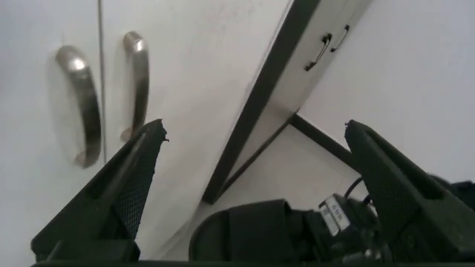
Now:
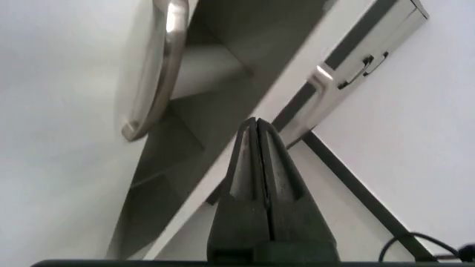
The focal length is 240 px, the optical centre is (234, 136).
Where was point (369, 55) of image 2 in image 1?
[327, 33]
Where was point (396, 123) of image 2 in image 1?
[373, 91]
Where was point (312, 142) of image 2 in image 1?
[298, 124]
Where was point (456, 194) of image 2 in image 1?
[442, 147]
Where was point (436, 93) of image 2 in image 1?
[403, 55]
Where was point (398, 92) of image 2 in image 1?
[369, 61]
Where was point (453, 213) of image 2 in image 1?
[443, 165]
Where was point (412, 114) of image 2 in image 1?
[386, 79]
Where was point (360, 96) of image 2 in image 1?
[334, 71]
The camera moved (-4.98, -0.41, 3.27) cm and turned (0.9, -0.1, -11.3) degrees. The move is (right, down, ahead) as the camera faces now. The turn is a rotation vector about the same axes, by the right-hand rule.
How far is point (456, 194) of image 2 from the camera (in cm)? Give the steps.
In image 1: (442, 147)
Lens distortion: too large to triangulate
Depth by eye ≈ 93.4 cm
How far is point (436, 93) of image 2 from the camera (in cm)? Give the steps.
In image 1: (403, 55)
Lens distortion: too large to triangulate
Depth by eye ≈ 85.0 cm
